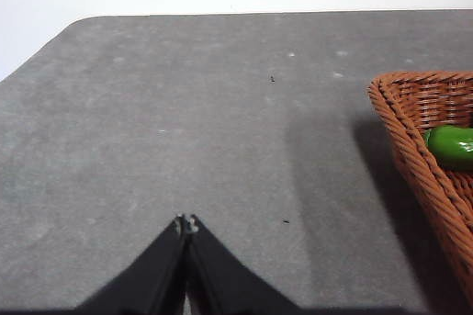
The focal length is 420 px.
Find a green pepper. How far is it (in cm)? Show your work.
Location: (449, 143)
Edge pixels: (448, 125), (448, 168)
Span in the image = 168 - 125 = 43 px
Actual span ≈ 3.3 cm
Distance from the camera = focal length · actual span / span in the image = 420 · 3.3 / 43 = 32.2 cm
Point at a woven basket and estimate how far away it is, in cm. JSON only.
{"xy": [412, 102], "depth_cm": 34.8}
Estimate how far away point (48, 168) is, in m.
0.37
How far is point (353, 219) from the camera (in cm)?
29.8
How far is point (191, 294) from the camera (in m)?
0.11
